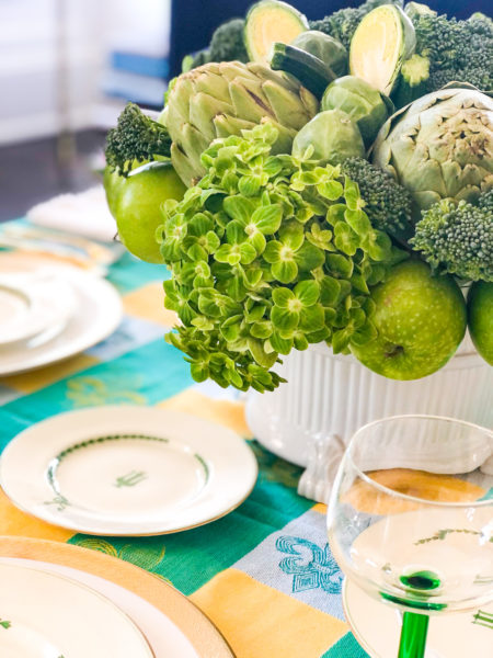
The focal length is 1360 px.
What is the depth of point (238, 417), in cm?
108.3
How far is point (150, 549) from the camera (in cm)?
89.2
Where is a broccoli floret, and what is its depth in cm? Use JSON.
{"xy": [381, 197], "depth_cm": 86.2}
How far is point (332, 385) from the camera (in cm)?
97.8
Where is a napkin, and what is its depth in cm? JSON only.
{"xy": [77, 215], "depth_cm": 153.4}
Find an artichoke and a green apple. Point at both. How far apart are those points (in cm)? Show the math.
Artichoke: at (231, 110), depth ≈ 90.0 cm
Green apple: at (413, 322), depth ≈ 87.5 cm
Gap across the image ≈ 18.3 cm
Depth gap = 90.0 - 87.5 = 2.5 cm
Total distance = sqrt(gap across the image^2 + depth gap^2) = sqrt(18.3^2 + 2.5^2) = 18.5 cm
